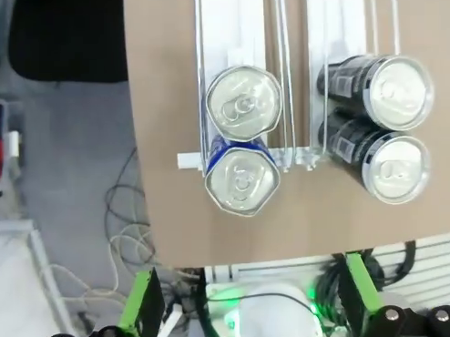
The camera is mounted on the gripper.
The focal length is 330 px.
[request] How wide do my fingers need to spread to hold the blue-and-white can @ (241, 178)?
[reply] I'd estimate 5.2 cm.
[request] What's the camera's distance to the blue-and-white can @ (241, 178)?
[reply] 22.9 cm, roughly.
